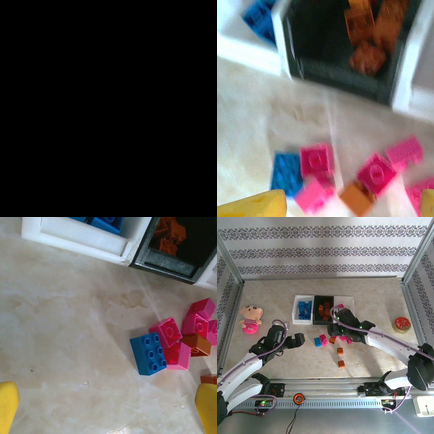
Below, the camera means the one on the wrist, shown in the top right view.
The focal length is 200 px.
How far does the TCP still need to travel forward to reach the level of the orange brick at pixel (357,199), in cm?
6.9 cm

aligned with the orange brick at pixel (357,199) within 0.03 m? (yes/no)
No

